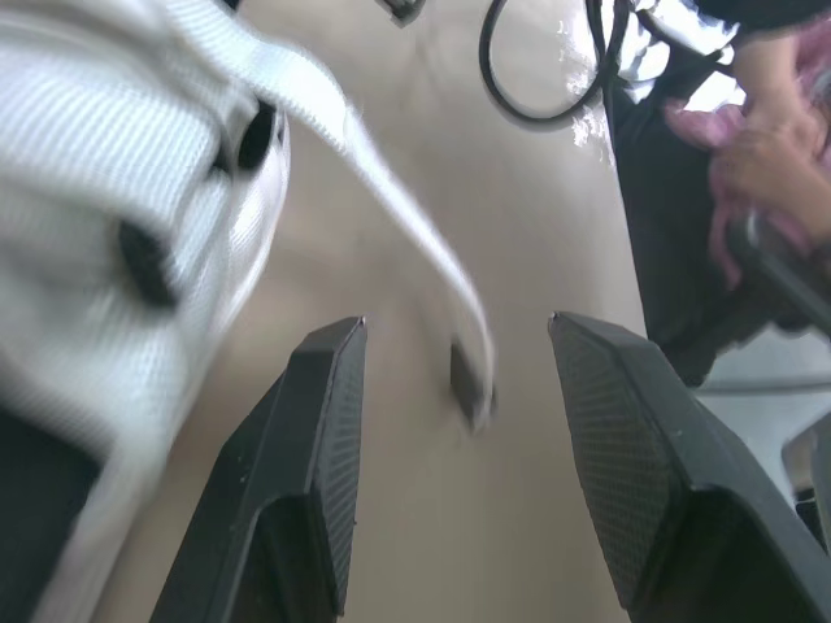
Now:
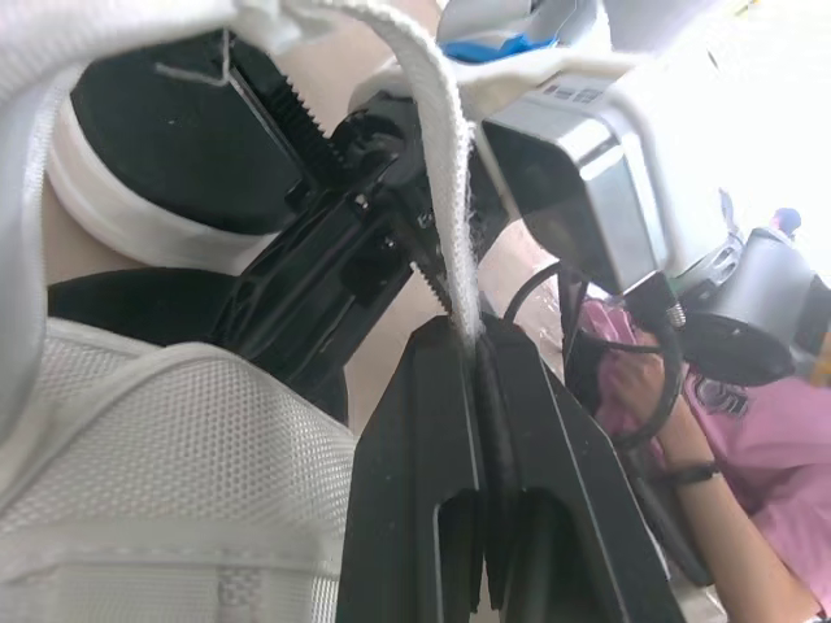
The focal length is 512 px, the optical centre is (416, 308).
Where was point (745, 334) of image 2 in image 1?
out of view
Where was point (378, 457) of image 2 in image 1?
on the gripper
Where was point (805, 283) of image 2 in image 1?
out of view
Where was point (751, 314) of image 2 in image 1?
out of view
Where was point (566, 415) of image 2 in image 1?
on the gripper
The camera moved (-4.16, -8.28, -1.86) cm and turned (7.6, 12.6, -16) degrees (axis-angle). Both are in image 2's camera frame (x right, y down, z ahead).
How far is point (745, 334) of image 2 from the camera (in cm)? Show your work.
In image 1: out of view, so can't triangulate
Depth ≈ 24.0 cm
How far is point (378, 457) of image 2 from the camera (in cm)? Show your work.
In image 1: it moves with the camera, so can't triangulate
Depth ≈ 6.1 cm
